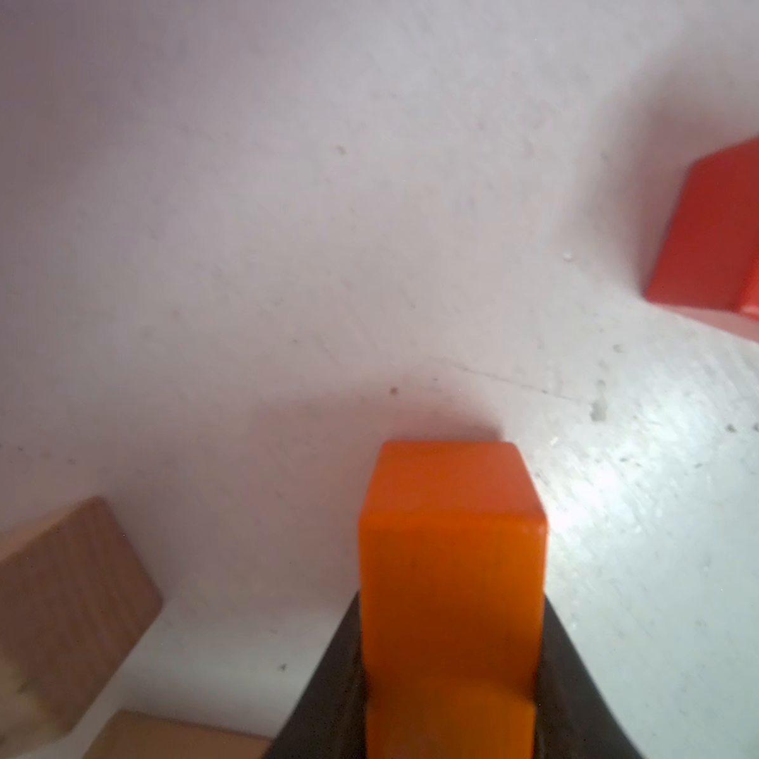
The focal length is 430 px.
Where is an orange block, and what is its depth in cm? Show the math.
Pixel: (451, 517)
Endpoints: (360, 600), (544, 600)
Span in the image = 544 - 360 = 184 px
Actual span ~ 3.1 cm
Depth = focal length * actual span / span in the image = 430 * 3.1 / 184 = 7.2 cm
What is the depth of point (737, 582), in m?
0.105
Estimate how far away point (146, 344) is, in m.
0.085
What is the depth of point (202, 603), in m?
0.099
